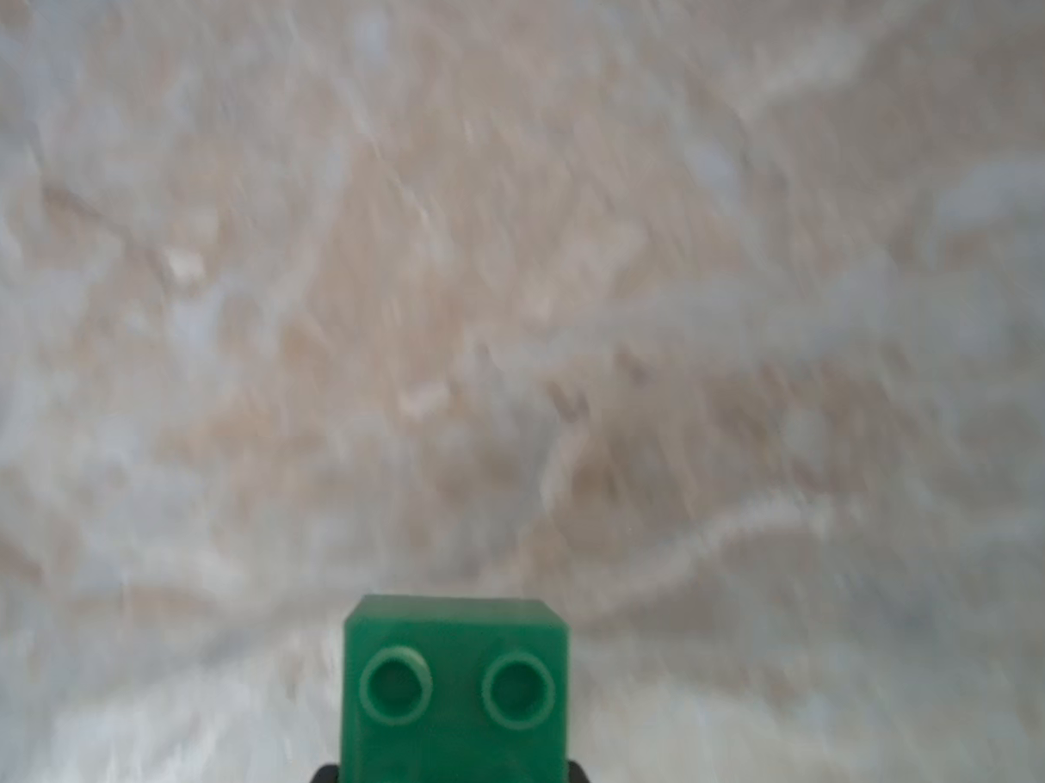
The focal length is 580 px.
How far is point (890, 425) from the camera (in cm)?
13.5
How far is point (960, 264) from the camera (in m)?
0.134
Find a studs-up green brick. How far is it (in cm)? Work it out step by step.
Location: (455, 668)
Endpoints: (340, 770), (565, 774)
Size in the image = sqrt((565 - 340)^2 + (774 - 770)^2) = 225 px
True size: about 3.0 cm
Depth = focal length * true size / size in the image = 580 * 3.0 / 225 = 7.7 cm
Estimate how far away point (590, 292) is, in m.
0.131
